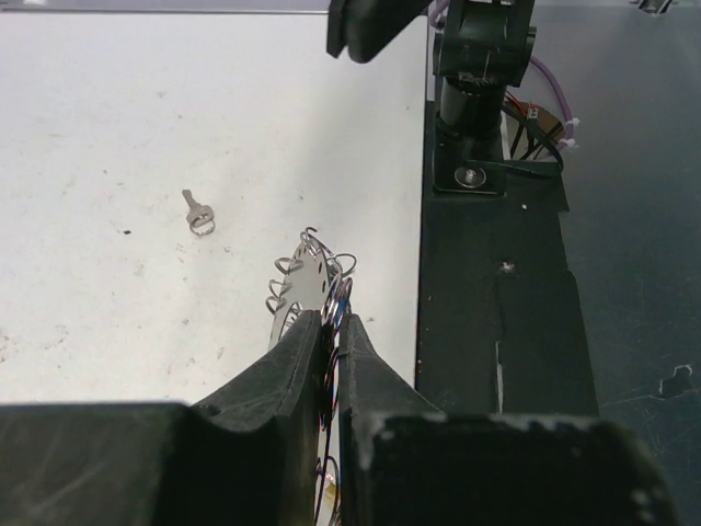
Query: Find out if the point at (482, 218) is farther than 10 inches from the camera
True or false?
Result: True.
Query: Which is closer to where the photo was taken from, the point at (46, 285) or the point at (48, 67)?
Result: point at (46, 285)
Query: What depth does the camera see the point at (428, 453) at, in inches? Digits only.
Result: 1.2
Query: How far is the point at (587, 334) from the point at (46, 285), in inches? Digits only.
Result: 18.6
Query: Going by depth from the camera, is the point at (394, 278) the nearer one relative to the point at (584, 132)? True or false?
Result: True.
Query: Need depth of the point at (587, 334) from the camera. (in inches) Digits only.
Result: 14.8
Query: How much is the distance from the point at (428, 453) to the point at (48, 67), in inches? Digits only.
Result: 30.3
